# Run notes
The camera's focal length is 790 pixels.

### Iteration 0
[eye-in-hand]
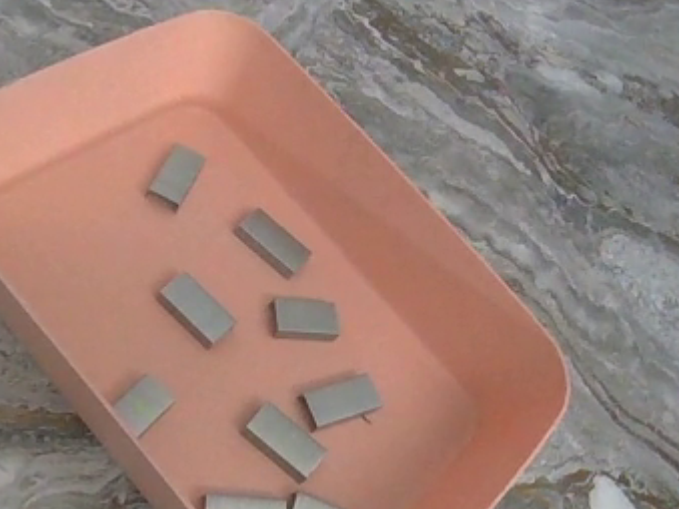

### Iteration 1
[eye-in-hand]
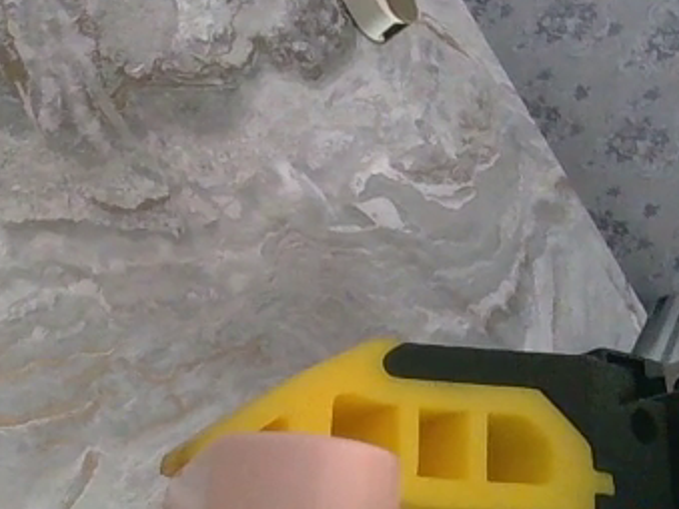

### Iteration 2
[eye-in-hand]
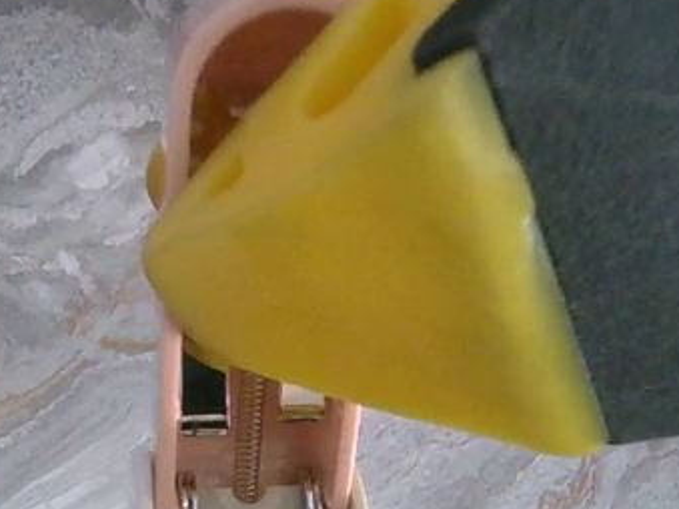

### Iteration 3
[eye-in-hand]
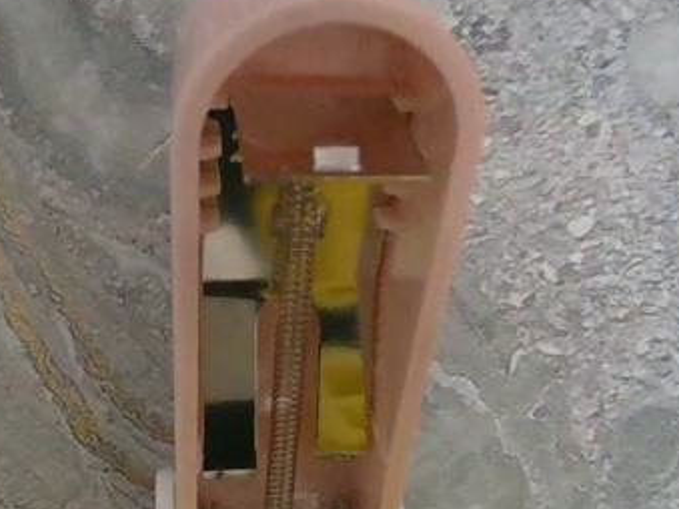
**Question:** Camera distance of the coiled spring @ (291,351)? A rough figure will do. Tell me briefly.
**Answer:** The camera is 0.07 meters from the coiled spring @ (291,351).

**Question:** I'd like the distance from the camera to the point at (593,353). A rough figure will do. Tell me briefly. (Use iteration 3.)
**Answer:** Looks like 0.11 meters.

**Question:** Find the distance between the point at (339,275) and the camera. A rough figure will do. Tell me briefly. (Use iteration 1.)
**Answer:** The depth is 0.41 meters.

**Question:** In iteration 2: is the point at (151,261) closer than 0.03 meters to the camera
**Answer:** no

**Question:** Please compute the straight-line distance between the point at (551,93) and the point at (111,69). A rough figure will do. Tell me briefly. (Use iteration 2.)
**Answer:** Roughly 0.25 meters in a straight line.

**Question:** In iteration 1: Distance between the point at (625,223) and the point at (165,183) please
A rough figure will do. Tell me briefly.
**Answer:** Approximately 0.47 meters.

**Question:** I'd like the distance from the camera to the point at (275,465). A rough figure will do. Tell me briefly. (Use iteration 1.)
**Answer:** Roughly 0.08 meters.

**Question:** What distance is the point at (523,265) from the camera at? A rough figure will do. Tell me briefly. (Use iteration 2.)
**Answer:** Close to 0.05 meters.

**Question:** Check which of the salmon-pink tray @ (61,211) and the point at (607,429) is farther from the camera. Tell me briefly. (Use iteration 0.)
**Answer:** The point at (607,429) is the more distant one.

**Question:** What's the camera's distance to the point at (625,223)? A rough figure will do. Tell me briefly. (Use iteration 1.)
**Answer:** 0.69 meters from the camera.

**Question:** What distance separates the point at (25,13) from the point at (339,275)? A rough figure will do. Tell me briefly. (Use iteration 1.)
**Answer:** Somewhere around 0.19 meters.

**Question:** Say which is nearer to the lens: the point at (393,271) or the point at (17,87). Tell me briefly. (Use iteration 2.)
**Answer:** The point at (393,271) is closer to the camera.

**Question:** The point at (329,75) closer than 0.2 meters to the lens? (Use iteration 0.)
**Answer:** no

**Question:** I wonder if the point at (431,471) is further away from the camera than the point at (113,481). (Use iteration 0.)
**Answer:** yes

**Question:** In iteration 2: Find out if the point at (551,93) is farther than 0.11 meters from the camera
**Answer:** no

